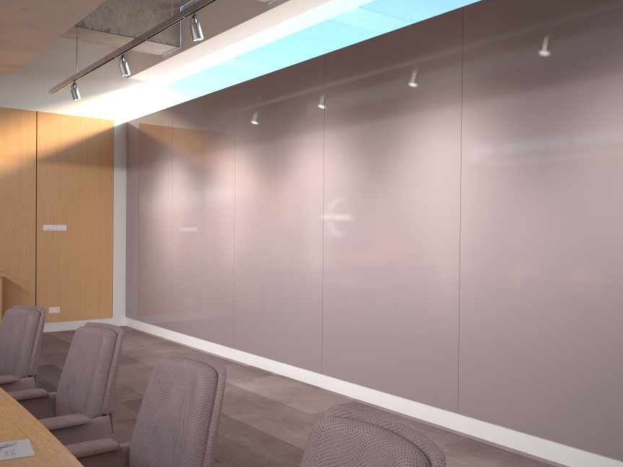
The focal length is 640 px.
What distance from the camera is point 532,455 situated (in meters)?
4.14

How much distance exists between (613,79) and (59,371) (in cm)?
551

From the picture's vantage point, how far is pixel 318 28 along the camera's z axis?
6435 millimetres

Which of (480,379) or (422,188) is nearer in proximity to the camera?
(480,379)

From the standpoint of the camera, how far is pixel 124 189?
31.2 ft

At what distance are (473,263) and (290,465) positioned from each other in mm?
1849

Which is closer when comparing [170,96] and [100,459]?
[100,459]

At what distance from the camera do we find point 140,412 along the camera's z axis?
2.40 meters

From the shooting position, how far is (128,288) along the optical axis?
9.42m

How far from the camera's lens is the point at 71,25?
5.24 m

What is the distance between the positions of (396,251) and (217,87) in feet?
13.1

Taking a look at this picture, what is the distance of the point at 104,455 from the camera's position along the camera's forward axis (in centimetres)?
239

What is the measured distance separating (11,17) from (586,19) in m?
4.21

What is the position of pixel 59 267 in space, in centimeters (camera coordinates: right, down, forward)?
(-353, 47, 892)

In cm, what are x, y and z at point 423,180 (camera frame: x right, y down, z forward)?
(85, -40, 488)

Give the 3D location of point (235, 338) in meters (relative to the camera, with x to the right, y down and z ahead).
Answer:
(-0.84, 1.16, 7.03)

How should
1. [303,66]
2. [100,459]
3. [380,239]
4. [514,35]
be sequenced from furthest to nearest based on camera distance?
[303,66], [380,239], [514,35], [100,459]

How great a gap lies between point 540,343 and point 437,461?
9.83 ft

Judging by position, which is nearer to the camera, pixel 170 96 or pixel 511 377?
pixel 511 377

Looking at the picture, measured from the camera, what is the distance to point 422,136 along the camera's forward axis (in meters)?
4.89

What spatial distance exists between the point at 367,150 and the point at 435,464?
4200 mm

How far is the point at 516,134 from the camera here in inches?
167

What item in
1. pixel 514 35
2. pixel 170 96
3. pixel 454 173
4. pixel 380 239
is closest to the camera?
pixel 514 35
